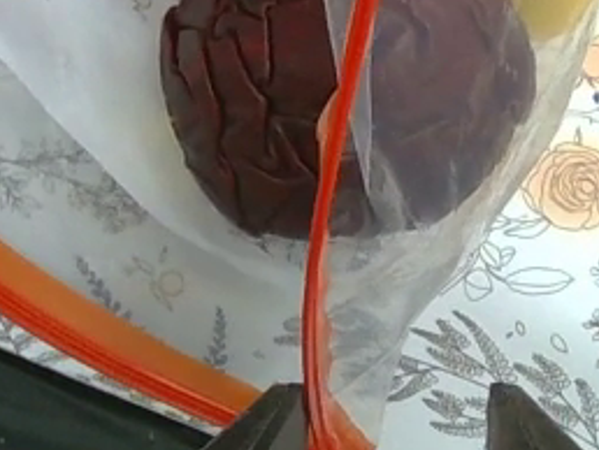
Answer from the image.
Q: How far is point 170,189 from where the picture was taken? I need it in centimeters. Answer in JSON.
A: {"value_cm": 27.5}
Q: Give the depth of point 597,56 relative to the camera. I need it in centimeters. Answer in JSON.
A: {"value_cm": 26.9}
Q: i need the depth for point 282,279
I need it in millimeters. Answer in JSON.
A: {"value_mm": 277}
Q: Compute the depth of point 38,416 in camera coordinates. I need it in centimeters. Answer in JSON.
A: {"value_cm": 28.2}
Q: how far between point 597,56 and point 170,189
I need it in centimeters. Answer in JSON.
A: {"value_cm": 13.3}
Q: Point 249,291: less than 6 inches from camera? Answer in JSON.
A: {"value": false}
